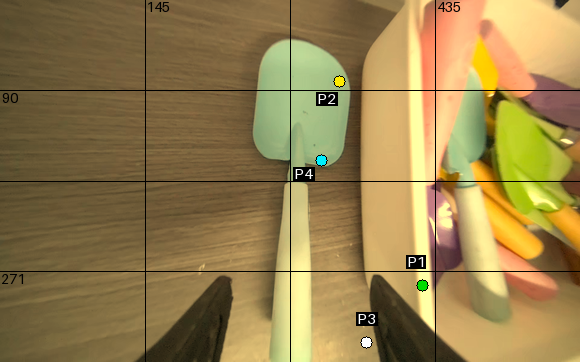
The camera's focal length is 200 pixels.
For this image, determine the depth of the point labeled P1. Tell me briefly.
Estimated at 0.10 metres.
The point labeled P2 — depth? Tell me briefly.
I'd estimate 0.16 metres.
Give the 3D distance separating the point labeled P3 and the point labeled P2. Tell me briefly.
approx 0.20 metres
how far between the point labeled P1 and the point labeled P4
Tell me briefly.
That's roughly 0.09 metres.
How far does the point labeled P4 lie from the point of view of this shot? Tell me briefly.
The depth is 0.16 metres.
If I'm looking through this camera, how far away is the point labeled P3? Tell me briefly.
I'd say 0.16 metres.
